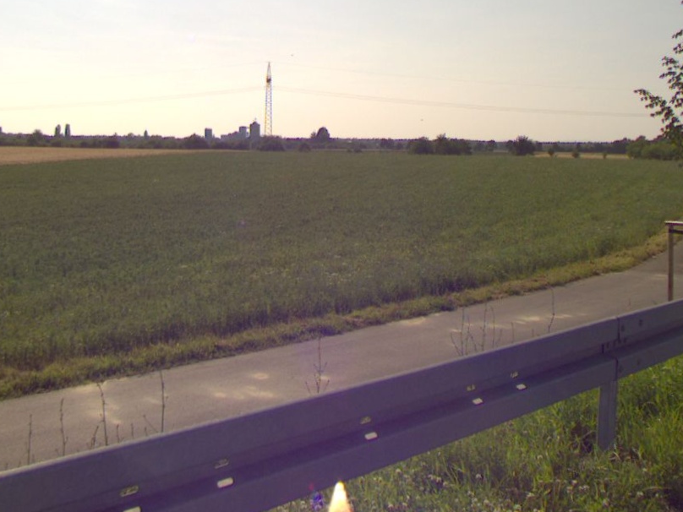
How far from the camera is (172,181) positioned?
65.3 metres

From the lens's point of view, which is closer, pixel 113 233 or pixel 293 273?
pixel 293 273

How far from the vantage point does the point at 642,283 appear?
24.0 meters

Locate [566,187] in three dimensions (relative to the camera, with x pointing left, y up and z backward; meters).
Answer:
(-16.24, 4.98, -64.22)

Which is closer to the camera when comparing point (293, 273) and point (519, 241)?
point (293, 273)

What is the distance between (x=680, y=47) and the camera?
13436 millimetres

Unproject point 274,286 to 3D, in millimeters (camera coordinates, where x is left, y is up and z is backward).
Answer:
(1520, -642, -18625)

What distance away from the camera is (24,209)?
3775 cm

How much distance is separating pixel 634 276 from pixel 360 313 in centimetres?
1081

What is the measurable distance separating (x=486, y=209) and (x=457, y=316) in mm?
25104

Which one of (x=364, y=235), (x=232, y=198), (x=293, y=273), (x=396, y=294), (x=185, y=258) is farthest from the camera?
(x=232, y=198)

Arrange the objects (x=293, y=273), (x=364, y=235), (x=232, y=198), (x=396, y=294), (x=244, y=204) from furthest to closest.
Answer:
1. (x=232, y=198)
2. (x=244, y=204)
3. (x=364, y=235)
4. (x=293, y=273)
5. (x=396, y=294)

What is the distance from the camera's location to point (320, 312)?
58.7ft

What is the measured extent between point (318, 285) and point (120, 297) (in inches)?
180

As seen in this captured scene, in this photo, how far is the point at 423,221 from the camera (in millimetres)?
35479

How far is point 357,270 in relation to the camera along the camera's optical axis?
875 inches

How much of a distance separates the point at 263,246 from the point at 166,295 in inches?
299

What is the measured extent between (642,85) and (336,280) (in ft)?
27.2

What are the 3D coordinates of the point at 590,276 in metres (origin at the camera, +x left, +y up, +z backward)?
(-6.81, -0.48, -24.83)

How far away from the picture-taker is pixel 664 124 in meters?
13.4

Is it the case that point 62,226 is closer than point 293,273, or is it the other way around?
point 293,273

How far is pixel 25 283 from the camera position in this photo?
17.8 meters

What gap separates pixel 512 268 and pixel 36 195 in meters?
33.0
